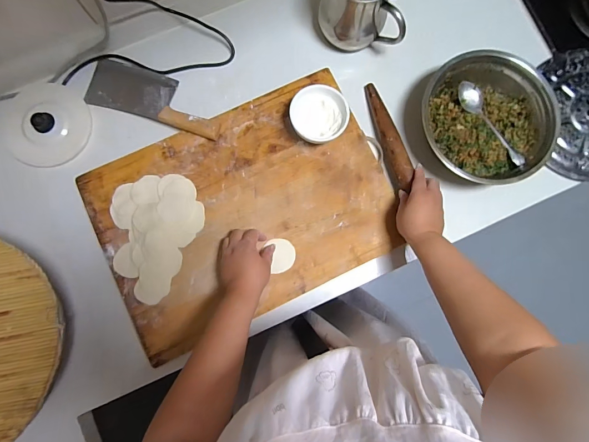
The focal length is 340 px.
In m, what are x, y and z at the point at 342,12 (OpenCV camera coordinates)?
(0.083, -0.358, 0.585)

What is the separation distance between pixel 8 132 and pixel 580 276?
217.3 centimetres

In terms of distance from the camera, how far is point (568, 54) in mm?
661

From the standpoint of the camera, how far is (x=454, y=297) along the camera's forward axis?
1.378ft

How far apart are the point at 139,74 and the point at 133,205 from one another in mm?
245

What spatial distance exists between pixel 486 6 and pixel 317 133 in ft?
1.529

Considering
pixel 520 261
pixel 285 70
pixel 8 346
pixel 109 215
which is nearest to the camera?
pixel 8 346

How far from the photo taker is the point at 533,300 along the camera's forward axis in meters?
1.861

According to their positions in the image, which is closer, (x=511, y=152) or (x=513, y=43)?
(x=511, y=152)

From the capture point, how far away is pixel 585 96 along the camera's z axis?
65.1 centimetres

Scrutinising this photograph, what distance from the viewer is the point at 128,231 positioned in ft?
1.908

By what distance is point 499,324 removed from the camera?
0.371 m

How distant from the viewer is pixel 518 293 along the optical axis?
191.4cm

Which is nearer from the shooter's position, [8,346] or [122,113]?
[8,346]

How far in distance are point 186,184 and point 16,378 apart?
0.369 metres

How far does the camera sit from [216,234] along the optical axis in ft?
1.937

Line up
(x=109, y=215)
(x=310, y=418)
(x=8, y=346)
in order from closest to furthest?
(x=310, y=418) → (x=8, y=346) → (x=109, y=215)

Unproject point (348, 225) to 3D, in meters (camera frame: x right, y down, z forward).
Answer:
(0.094, 0.007, 0.599)

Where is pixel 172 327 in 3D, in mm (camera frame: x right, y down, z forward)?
(-205, 179, 573)

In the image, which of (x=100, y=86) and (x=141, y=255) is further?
(x=100, y=86)

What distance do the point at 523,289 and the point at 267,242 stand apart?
1.866m

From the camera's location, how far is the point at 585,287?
1629 millimetres

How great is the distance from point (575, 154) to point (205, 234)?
702mm
